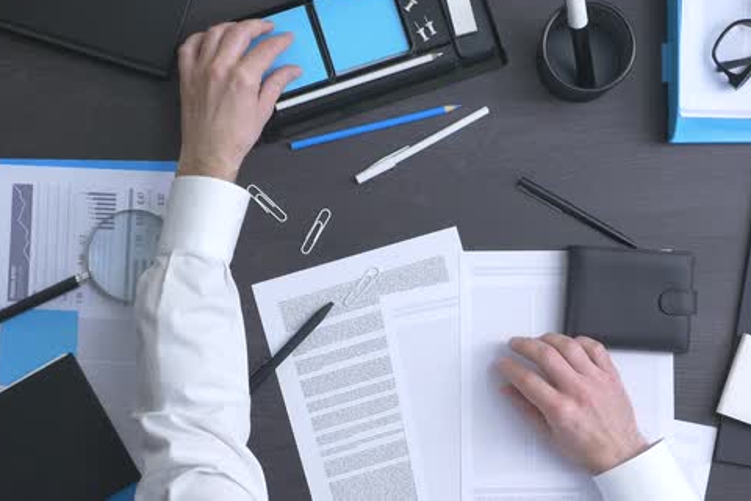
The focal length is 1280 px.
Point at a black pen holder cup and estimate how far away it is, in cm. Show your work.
Position in the image: (603, 52)
Endpoints: (542, 80), (631, 27)
Apparent span = sqrt((631 - 542)**2 + (80 - 27)**2) = 104 px
Physical span ~ 9.9 cm
Distance = focal length * physical span / apparent span = 1280 * 9.9 / 104 = 121.8 cm
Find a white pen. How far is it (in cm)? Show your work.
Position in the image: (357, 80)
Endpoints: (274, 107), (443, 54)
Apparent span = sqrt((443 - 274)**2 + (107 - 54)**2) = 177 px
Physical span ~ 16.7 cm
Distance = focal length * physical span / apparent span = 1280 * 16.7 / 177 = 120.8 cm
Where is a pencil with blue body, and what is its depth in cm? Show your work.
Position in the image: (371, 127)
Endpoints: (291, 146), (459, 107)
Apparent span = sqrt((459 - 291)**2 + (146 - 107)**2) = 172 px
Physical span ~ 16.5 cm
Distance = focal length * physical span / apparent span = 1280 * 16.5 / 172 = 122.8 cm
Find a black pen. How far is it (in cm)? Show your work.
Position in the image: (573, 212)
Endpoints: (518, 180), (639, 246)
Apparent span = sqrt((639 - 518)**2 + (246 - 180)**2) = 138 px
Physical span ~ 13.2 cm
Distance = focal length * physical span / apparent span = 1280 * 13.2 / 138 = 122.4 cm
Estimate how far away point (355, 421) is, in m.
1.214
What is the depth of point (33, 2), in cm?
120.9
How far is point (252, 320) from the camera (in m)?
1.220
